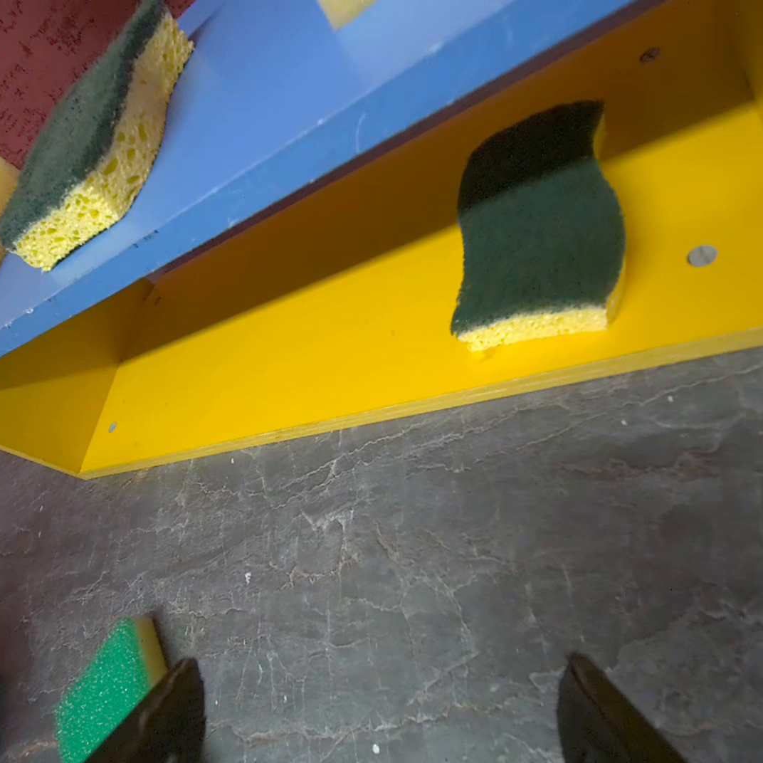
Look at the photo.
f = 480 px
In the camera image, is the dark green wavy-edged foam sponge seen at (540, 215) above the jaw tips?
Yes
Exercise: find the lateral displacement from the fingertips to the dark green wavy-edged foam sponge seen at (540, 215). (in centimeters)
Right by 7.1 centimeters
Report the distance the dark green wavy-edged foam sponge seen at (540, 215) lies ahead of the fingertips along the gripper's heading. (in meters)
Approximately 0.162 meters
